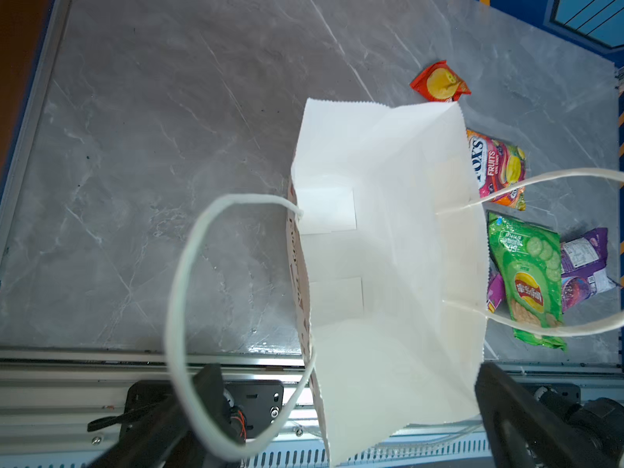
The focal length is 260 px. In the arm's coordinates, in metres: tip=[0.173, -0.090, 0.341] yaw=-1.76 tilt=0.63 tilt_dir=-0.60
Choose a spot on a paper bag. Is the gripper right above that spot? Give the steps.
Paper bag: at (353, 200)
Spot straight below the gripper: (288, 286)
Gap right in the picture ≈ 0.098 m
Gap up in the picture ≈ 0.130 m
Picture right, in the arm's axes = (cos(yaw), sin(yaw)) = (cos(-1.76), sin(-1.76)) = (-0.188, -0.982)
Picture up, in the arm's axes = (-sin(yaw), cos(yaw)) = (0.982, -0.188)
Move = gap right × picture right + gap up × picture up = 0.098 × (-0.188, -0.982) + 0.130 × (0.982, -0.188) = (0.109, -0.121) m
Goal = tip + move = (0.173, -0.090) + (0.109, -0.121) = (0.282, -0.211) m
Length of the move = √(0.109² + (-0.121)²) = 0.163 m
Lined up (within 0.02 m)? 0.163 ≥ 0.02, so no
